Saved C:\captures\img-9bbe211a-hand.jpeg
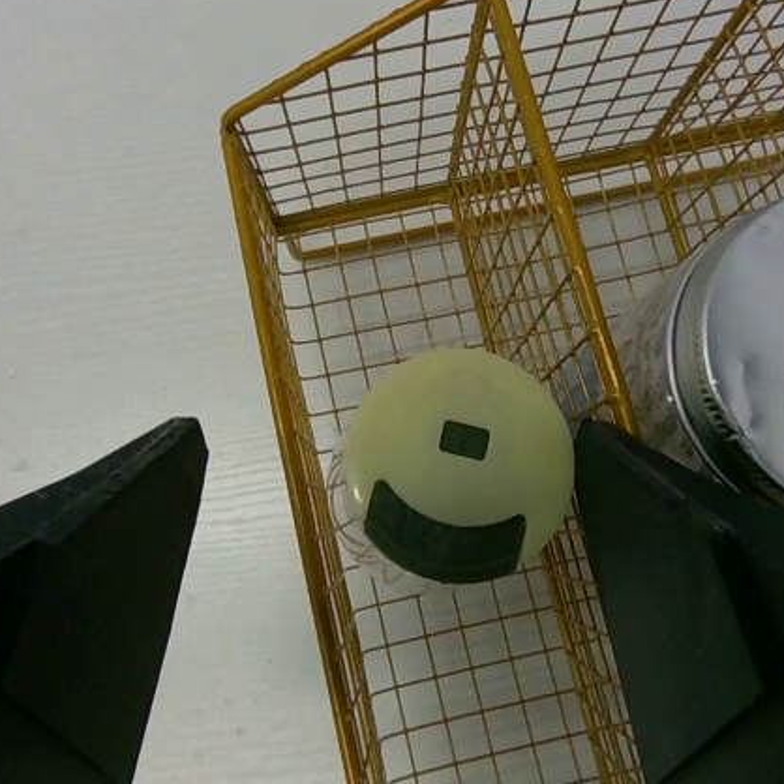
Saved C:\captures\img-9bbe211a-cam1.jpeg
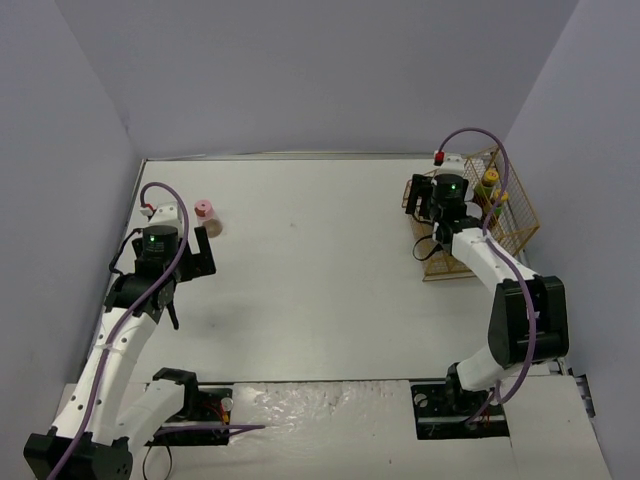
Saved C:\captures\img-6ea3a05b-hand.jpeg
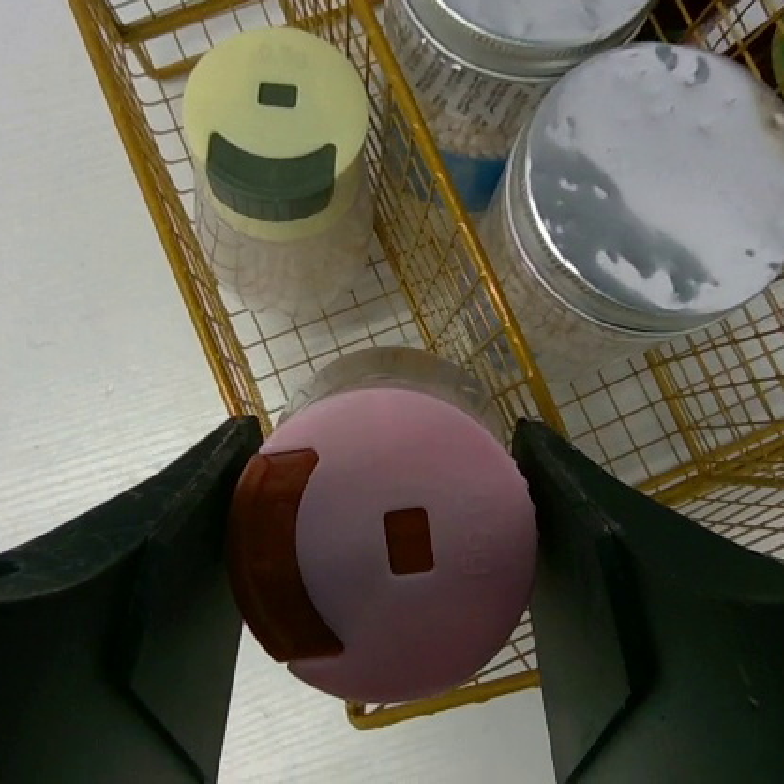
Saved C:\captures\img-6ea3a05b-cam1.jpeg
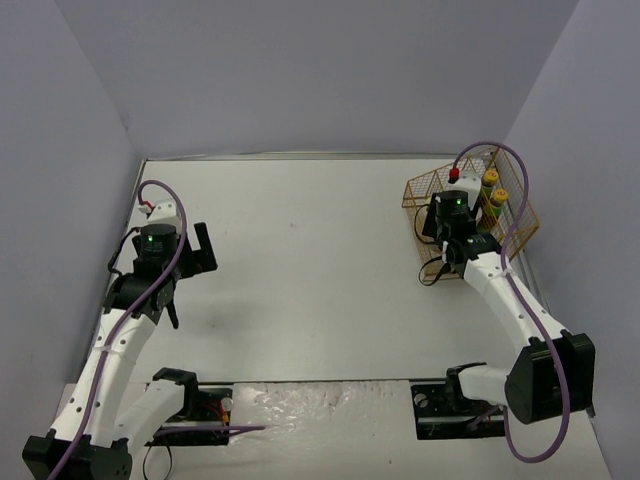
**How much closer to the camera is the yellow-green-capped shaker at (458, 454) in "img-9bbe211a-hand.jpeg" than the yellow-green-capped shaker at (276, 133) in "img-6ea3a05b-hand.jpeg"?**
0.033 m

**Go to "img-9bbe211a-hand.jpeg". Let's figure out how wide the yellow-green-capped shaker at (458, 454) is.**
0.047 m

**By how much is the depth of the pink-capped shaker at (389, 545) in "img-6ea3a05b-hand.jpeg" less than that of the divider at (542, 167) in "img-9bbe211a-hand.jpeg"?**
0.046 m

